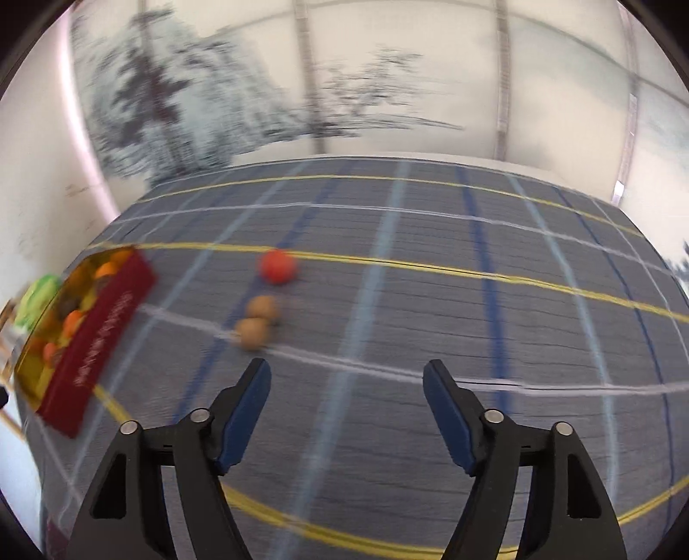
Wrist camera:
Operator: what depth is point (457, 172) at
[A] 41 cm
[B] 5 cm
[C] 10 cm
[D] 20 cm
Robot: A
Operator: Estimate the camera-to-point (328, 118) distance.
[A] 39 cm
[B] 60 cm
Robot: B
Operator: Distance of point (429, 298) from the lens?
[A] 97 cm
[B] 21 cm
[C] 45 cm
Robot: B
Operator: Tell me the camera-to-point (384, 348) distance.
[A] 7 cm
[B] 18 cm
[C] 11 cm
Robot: B
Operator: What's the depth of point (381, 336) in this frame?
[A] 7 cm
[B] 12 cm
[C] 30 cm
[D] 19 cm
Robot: D
